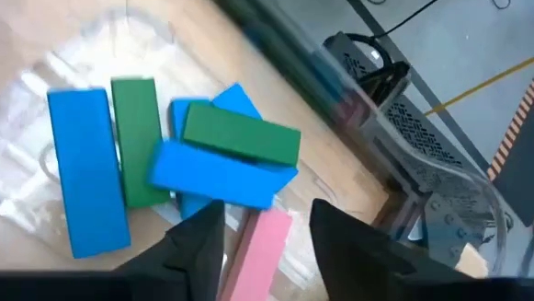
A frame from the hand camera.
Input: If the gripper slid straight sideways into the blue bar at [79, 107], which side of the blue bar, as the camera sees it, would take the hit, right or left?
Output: Right.
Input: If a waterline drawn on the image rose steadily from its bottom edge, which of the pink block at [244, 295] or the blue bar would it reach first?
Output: The pink block.
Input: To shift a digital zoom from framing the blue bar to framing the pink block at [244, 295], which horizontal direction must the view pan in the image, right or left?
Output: Right.
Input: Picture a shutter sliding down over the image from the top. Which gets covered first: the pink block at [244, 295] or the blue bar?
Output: The blue bar.
